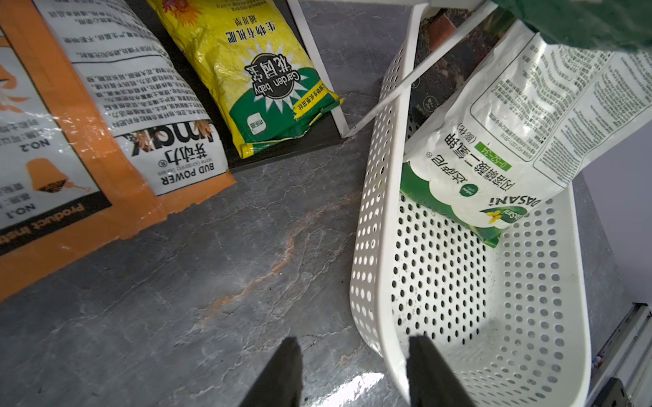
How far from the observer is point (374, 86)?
1.024ft

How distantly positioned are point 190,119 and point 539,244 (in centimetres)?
35.4

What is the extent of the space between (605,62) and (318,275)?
27.5 centimetres

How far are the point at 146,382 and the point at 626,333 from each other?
661 millimetres

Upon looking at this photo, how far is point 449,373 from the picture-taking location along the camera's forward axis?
0.075 metres

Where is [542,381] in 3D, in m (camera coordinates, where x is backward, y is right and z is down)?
(-0.248, 0.200, 0.154)

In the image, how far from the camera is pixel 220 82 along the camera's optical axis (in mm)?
204

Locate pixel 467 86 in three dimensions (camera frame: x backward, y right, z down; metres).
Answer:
(-0.213, 0.114, -0.088)

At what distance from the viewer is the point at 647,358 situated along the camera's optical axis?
43.9 centimetres

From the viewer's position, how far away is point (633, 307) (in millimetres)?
476

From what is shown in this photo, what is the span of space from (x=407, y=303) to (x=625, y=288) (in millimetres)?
524

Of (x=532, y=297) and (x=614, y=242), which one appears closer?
(x=532, y=297)

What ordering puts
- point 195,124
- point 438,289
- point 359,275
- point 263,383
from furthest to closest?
point 438,289, point 359,275, point 195,124, point 263,383

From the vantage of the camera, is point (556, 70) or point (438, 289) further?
point (438, 289)

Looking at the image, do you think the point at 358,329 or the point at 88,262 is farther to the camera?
the point at 358,329

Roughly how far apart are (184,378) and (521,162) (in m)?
0.290

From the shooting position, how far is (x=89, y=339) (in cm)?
18.1

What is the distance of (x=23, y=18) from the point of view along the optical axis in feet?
0.435

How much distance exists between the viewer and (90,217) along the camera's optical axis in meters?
0.137

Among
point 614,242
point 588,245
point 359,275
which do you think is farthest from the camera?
point 614,242

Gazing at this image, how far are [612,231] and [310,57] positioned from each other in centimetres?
61.4

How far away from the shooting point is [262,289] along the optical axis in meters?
0.223

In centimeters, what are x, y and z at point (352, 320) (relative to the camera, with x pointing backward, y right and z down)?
(-24.7, 2.4, 9.5)
